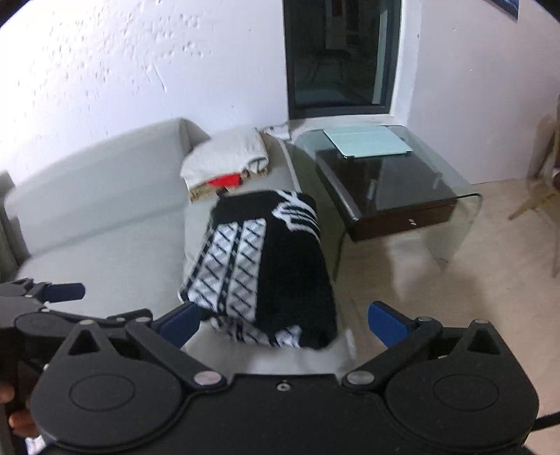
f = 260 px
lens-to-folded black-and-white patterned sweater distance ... 41 centimeters
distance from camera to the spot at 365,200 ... 66 centimeters
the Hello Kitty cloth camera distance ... not in this picture
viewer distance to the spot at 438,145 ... 101 centimeters
